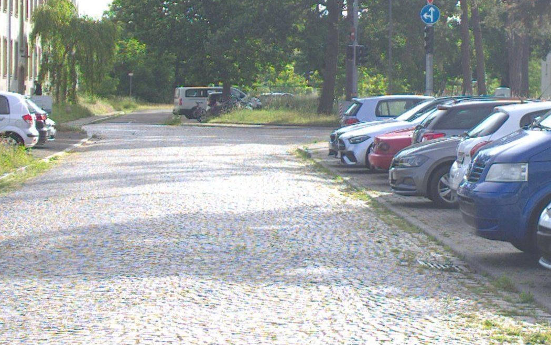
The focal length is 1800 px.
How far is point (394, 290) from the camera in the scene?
14644 mm

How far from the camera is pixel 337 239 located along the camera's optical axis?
62.7 feet

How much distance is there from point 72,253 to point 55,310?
435 cm

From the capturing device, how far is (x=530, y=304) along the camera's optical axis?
46.6 ft

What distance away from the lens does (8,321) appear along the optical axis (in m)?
12.1

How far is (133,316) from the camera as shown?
12415 mm

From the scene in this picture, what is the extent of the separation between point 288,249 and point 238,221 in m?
3.51

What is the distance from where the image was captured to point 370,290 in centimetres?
1464

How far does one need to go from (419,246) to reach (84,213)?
4861 mm

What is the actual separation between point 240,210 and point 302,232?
3.44 metres

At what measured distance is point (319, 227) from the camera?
2040 cm

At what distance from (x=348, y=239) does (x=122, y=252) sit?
3112mm

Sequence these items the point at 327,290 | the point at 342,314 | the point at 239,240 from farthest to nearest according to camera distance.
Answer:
the point at 239,240 → the point at 327,290 → the point at 342,314

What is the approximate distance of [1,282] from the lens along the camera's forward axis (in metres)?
14.6

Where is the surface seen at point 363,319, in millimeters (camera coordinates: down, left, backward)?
(1035, -629, -12832)

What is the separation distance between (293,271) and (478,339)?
4120 millimetres

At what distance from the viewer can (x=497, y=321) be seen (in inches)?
510

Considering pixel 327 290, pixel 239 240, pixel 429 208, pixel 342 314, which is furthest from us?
pixel 429 208

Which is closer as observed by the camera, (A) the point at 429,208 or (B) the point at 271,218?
(B) the point at 271,218

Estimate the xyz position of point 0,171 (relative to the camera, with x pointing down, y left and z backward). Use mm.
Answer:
(-20, 4534, -29669)

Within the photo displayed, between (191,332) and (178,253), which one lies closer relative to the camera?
(191,332)

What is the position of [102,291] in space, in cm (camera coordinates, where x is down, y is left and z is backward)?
(89, 130, -1354)

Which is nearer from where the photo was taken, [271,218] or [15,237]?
[15,237]
